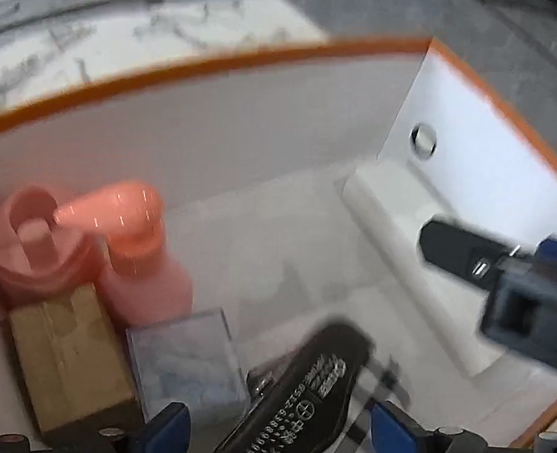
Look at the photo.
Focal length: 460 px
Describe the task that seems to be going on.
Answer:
A gripper seems to be picking items from a box or placing them in it.
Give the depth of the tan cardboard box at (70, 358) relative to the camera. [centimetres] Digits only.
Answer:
16.6
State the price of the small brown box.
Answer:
Can't tell from the photo.
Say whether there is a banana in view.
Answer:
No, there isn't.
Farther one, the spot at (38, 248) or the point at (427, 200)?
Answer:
point at (427, 200)
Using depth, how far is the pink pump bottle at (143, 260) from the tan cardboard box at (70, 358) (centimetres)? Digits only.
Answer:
5.1
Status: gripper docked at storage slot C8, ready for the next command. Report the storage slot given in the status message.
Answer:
The storage slot is C8.
